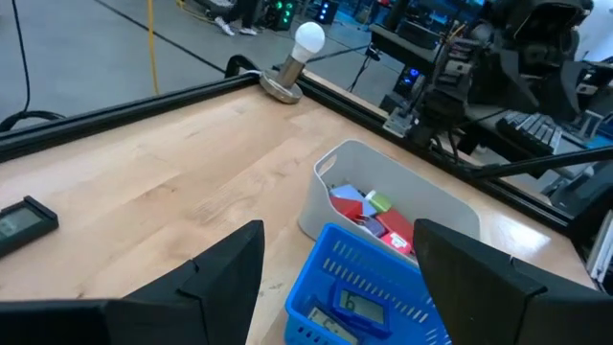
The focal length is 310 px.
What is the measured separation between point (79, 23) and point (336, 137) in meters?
2.951

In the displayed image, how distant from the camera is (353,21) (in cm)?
503.1

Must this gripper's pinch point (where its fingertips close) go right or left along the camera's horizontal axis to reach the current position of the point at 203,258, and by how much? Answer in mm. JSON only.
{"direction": "left", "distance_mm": 36}

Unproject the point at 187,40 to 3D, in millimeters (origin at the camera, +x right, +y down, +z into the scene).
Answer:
(-1208, -1340, 3059)

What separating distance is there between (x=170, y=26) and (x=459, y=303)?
3.834m

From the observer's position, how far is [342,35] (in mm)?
5038

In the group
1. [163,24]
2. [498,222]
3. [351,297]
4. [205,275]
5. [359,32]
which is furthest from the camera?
[359,32]

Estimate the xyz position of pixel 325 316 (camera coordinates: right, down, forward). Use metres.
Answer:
(0.014, 0.124, 0.273)

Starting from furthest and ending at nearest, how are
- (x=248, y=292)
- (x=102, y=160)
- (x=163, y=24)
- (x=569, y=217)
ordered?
(x=163, y=24) → (x=569, y=217) → (x=102, y=160) → (x=248, y=292)

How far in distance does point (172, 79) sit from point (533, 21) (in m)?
2.416

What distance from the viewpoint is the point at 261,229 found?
9.9 cm

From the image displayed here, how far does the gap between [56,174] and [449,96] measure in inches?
25.13

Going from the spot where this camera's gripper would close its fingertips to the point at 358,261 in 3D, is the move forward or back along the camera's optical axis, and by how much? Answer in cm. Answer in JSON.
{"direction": "forward", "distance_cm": 20.1}

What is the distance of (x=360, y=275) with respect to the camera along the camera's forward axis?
31.4 centimetres

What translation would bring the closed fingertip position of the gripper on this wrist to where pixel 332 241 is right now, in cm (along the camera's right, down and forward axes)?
(1.4, 4.7, 20.0)

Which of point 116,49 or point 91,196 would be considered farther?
point 116,49

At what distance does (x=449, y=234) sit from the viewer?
0.089 metres

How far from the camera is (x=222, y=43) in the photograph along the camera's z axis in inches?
132.19

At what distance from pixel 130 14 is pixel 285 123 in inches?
133.79

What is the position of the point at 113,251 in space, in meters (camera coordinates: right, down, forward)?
(-0.171, 0.066, 0.269)

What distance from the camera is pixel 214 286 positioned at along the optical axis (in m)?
0.065

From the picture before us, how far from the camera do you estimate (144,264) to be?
0.883 ft

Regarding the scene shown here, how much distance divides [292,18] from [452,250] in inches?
213.12

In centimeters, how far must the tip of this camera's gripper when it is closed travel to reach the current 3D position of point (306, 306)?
19.5

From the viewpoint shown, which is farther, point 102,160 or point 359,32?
point 359,32

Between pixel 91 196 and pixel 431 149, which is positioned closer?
pixel 91 196

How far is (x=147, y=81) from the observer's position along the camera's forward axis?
2142 millimetres
